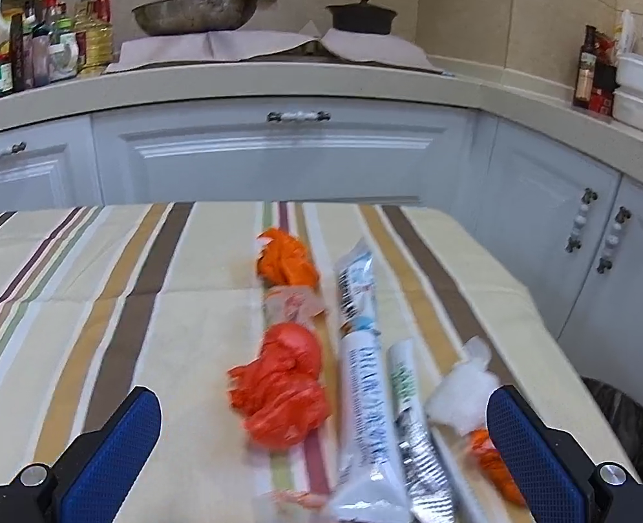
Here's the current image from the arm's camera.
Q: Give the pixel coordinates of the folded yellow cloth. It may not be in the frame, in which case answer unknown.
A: unknown
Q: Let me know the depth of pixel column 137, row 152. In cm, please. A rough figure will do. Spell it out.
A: sixty-seven centimetres
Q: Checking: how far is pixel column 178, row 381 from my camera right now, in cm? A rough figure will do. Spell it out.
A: twenty-six centimetres
